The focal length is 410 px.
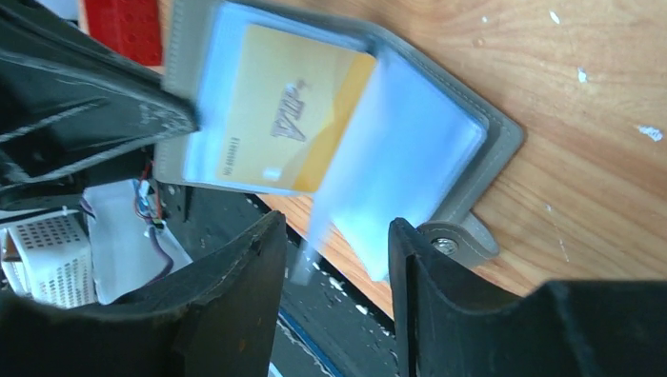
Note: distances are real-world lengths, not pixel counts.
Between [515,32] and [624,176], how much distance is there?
0.196 ft

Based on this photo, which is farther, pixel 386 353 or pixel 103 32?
pixel 103 32

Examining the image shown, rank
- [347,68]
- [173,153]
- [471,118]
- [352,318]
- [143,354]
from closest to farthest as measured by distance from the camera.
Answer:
1. [143,354]
2. [471,118]
3. [347,68]
4. [173,153]
5. [352,318]

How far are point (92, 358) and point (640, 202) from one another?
14.4 cm

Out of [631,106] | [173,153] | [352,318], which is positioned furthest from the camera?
[352,318]

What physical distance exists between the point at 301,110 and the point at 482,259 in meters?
0.098

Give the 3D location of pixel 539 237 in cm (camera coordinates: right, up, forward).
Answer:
(7.7, -1.8, 14.8)

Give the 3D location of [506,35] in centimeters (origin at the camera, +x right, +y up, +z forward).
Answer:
(6.2, 5.4, 14.0)

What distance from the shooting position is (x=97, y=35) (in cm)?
39.3

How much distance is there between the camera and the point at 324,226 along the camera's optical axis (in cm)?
24.5

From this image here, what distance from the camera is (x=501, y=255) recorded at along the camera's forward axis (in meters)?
0.162

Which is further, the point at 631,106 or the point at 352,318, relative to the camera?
the point at 352,318

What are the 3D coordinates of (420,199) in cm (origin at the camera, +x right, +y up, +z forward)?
(3.6, -0.4, 16.8)

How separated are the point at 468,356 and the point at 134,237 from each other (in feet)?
1.893

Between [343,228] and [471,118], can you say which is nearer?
[471,118]

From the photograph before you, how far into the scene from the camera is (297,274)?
0.280 meters

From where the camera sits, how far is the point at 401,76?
158mm

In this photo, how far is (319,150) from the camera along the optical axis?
0.639 ft

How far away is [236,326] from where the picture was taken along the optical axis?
3.47 inches

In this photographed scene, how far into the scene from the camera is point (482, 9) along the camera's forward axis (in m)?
0.144

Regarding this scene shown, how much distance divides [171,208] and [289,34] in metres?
0.310

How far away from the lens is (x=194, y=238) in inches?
15.41

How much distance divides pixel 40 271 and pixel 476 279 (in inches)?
32.24
